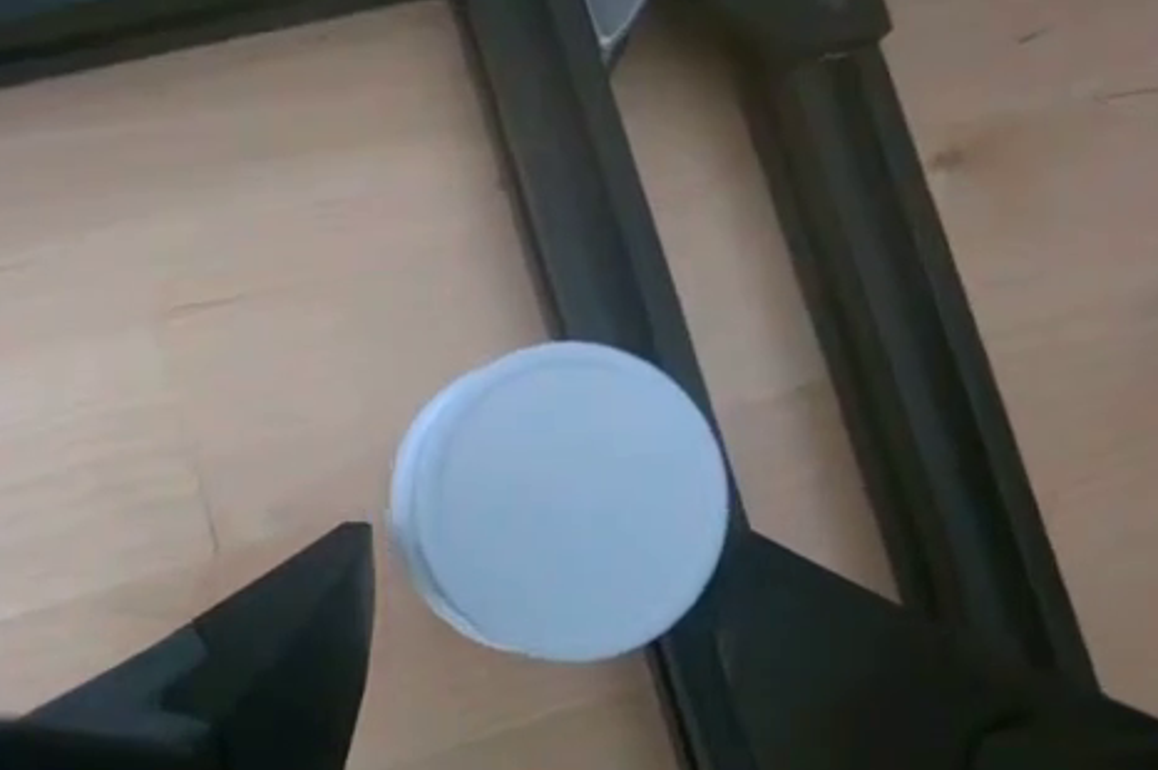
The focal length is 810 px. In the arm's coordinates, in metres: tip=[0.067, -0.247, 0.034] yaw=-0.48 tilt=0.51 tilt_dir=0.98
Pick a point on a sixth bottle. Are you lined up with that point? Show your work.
Sixth bottle: pixel (560, 500)
Where the gripper would land: (548, 575)
Gap right in the image ≈ -0.002 m
Gap up in the image ≈ 0.009 m
Image right, in the arm's axes = (cos(yaw), sin(yaw)) = (cos(-0.48), sin(-0.48)) = (0.887, -0.462)
Image up, in the arm's axes = (-sin(yaw), cos(yaw)) = (0.462, 0.887)
Move = gap right * image right + gap up * image up = -0.002 * (0.887, -0.462) + 0.009 * (0.462, 0.887) = (0.002, 0.009) m
New position = tip + move = (0.067, -0.247) + (0.002, 0.009) = (0.069, -0.238) m
Length of the move = sqrt(0.002^2 + 0.009^2) = 0.009 m
Lined up (within 0.02 m)? 0.009 < 0.02, so yes
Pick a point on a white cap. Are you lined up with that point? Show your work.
White cap: pixel (672, 552)
Where the gripper would land: (548, 575)
Gap right in the image ≈ 0.011 m
Gap up in the image ≈ 0.003 m
Image right, in the arm's axes = (cos(yaw), sin(yaw)) = (cos(-0.48), sin(-0.48)) = (0.887, -0.462)
Image up, in the arm's axes = (-sin(yaw), cos(yaw)) = (0.462, 0.887)
Move = gap right * image right + gap up * image up = 0.011 * (0.887, -0.462) + 0.003 * (0.462, 0.887) = (0.011, -0.002) m
New position = tip + move = (0.067, -0.247) + (0.011, -0.002) = (0.078, -0.249) m
Length of the move = sqrt(0.011^2 + (-0.002)^2) = 0.011 m
Lined up (within 0.02 m)? 0.011 < 0.02, so yes
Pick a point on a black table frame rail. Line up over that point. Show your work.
Black table frame rail: pixel (597, 219)
Where the gripper would land: (548, 575)
Gap right in the image ≈ 0.015 m
Gap up in the image ≈ 0.065 m
Image right, in the arm's axes = (cos(yaw), sin(yaw)) = (cos(-0.48), sin(-0.48)) = (0.887, -0.462)
Image up, in the arm's axes = (-sin(yaw), cos(yaw)) = (0.462, 0.887)
Move = gap right * image right + gap up * image up = 0.015 * (0.887, -0.462) + 0.065 * (0.462, 0.887) = (0.043, 0.051) m
New position = tip + move = (0.067, -0.247) + (0.043, 0.051) = (0.110, -0.196) m
Length of the move = sqrt(0.043^2 + 0.051^2) = 0.067 m
Lined up before the move (within 0.02 m)? 0.067 >= 0.02, so no
